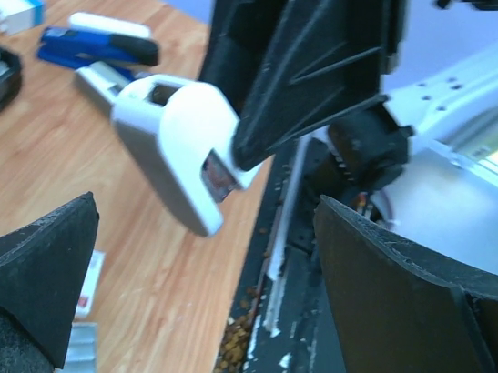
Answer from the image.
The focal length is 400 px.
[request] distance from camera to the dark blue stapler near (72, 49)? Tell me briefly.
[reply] Around 48.3 cm.
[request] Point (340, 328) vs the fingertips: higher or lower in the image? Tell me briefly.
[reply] In the image, point (340, 328) appears lower than the fingertips.
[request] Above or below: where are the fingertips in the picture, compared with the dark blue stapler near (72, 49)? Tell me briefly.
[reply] The fingertips appear below the dark blue stapler near (72, 49) in the picture.
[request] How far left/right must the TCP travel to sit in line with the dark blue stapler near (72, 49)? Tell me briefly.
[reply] I'd say 16.8 cm left.
